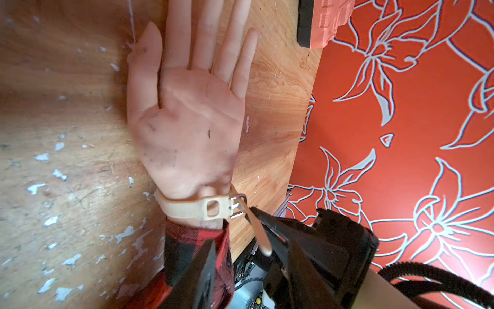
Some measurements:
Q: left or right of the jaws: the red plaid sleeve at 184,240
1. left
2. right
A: 1
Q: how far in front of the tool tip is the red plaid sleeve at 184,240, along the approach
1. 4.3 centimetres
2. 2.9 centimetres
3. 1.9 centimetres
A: 2
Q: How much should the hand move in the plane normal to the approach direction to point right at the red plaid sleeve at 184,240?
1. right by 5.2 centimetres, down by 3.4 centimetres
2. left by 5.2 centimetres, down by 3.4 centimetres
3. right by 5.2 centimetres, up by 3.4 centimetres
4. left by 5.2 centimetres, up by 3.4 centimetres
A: 2
